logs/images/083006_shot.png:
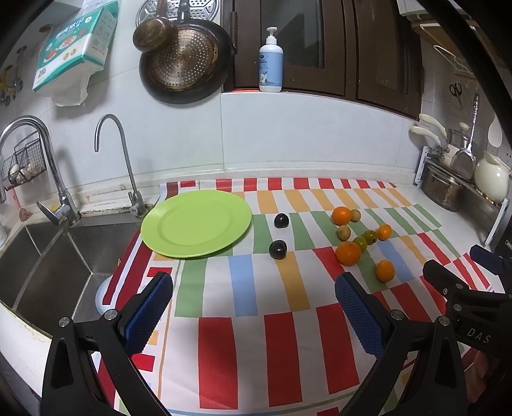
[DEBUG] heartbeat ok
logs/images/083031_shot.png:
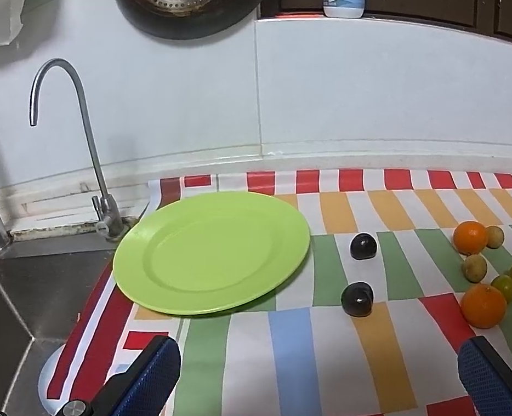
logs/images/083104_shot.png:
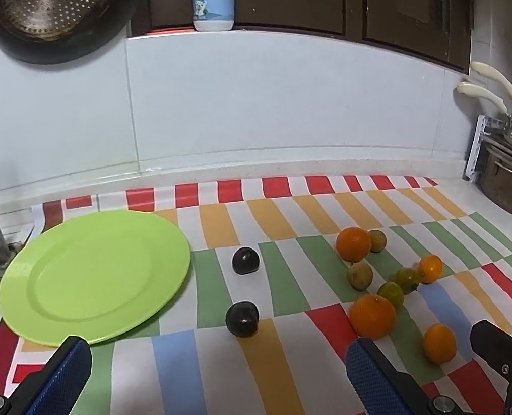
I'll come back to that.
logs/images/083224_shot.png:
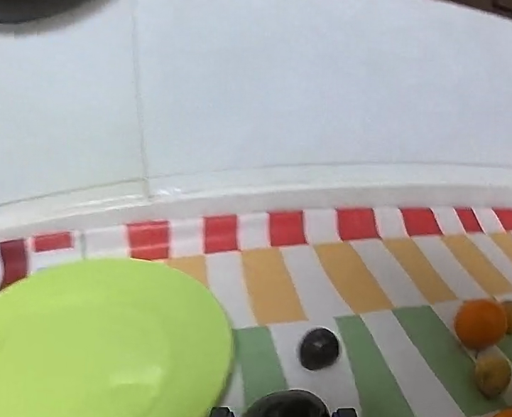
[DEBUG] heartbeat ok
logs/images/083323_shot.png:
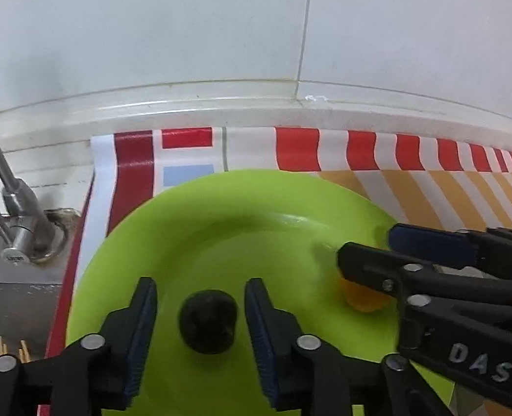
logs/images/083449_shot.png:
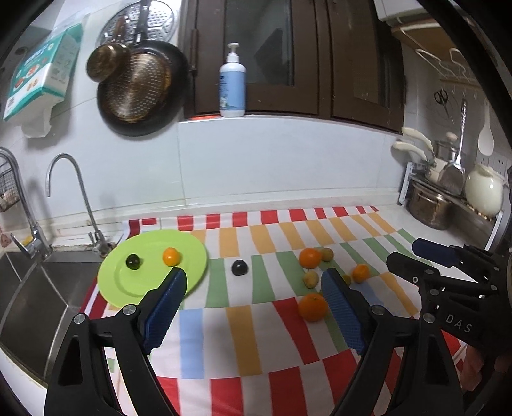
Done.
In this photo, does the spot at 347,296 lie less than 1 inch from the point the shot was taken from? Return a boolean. False
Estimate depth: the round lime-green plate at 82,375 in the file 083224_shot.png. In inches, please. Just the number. 10.2
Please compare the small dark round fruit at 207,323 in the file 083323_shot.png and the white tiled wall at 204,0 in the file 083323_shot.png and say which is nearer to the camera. small dark round fruit
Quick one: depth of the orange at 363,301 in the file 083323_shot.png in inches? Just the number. 6.0
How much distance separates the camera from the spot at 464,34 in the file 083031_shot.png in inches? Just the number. 15.5
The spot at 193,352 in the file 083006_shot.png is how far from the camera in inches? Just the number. 7.0
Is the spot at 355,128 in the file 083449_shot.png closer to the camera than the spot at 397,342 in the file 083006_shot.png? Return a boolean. False
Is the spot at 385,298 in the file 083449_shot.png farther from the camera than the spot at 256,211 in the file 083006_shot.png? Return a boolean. False
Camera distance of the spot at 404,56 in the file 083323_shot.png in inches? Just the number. 9.7
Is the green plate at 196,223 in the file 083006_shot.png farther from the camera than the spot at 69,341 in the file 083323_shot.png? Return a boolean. True
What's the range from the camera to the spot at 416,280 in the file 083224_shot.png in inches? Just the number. 14.4
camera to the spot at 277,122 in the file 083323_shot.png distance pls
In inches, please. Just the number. 10.0
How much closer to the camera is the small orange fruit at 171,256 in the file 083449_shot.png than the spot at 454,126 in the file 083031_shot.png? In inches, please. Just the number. 5.7
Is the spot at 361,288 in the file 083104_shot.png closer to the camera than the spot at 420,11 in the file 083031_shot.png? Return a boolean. True
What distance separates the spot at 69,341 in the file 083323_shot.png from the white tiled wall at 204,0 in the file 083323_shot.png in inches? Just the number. 9.2
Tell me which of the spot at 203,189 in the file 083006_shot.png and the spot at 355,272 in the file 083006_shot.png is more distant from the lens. spot at 203,189 in the file 083006_shot.png
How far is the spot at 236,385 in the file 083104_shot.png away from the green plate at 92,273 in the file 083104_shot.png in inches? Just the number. 7.9
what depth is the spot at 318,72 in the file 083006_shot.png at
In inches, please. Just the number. 17.2
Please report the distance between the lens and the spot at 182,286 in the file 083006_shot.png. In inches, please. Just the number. 10.1
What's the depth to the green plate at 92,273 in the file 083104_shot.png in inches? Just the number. 11.7
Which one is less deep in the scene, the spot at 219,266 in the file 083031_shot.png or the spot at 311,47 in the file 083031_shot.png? spot at 219,266 in the file 083031_shot.png
